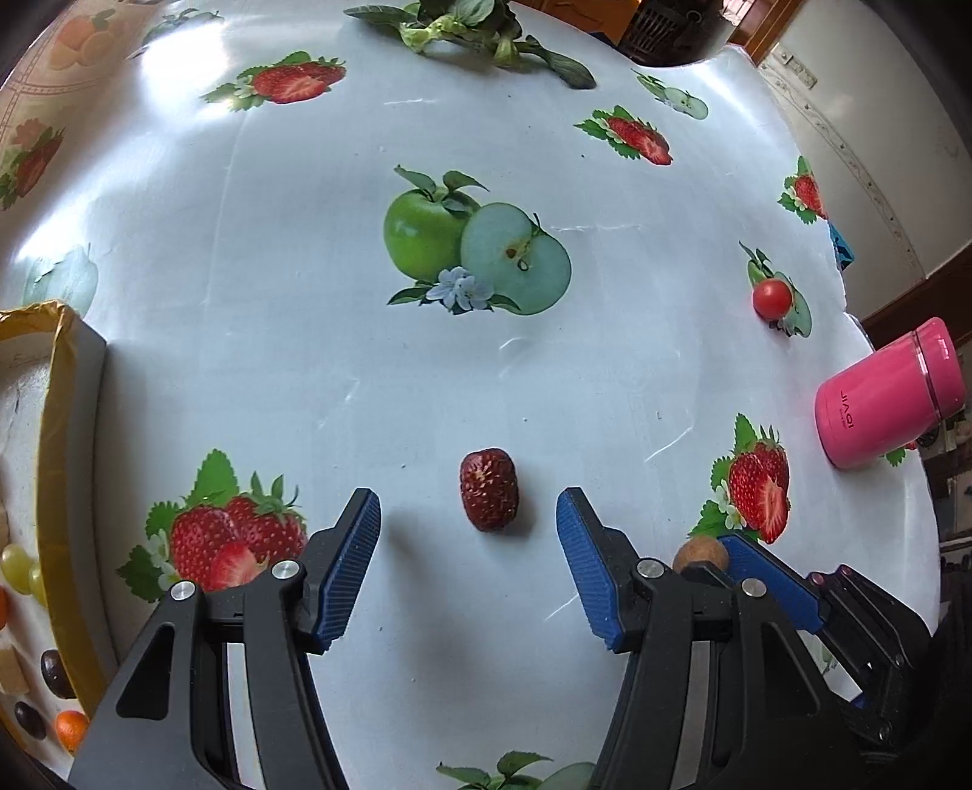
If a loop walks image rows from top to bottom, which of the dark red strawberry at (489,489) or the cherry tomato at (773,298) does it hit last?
the dark red strawberry
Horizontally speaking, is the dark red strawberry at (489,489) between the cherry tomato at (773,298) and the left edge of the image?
yes
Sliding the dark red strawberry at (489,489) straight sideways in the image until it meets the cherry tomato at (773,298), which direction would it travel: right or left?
right
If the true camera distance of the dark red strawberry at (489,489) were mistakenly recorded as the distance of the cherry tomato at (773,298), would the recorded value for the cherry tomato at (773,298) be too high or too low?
too low
